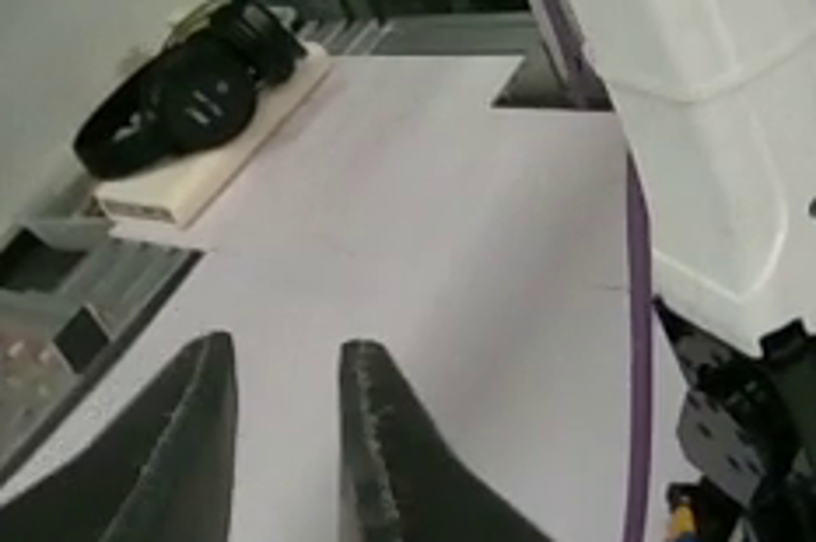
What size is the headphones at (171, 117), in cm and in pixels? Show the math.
Physical size ≈ 15.8 cm
Edge pixels: (110, 179), (276, 13)
Size in pixels = √((276 − 110)² + (179 − 13)²) = 235 px
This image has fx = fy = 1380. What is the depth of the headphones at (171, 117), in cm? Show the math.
Distance = focal length × physical size / size in pixels = 1380 × 15.8 / 235 = 92.8 cm
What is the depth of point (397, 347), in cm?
70.9
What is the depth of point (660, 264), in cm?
41.7
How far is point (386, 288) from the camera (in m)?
0.75
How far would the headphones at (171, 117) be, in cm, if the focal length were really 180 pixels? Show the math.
Distance = focal length × physical size / size in pixels = 180 × 15.8 / 235 = 12.1 cm
